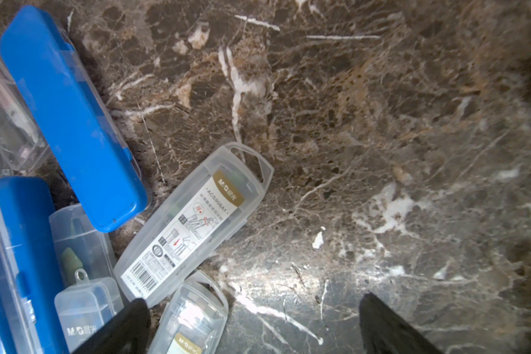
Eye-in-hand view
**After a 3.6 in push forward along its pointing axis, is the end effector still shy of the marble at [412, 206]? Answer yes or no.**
No.

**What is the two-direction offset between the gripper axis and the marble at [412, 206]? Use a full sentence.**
The in-plane displacement from the gripper axis to the marble at [412, 206] amounts to 9.1 cm right and 2.2 cm up.

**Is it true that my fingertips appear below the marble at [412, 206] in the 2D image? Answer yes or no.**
Yes.

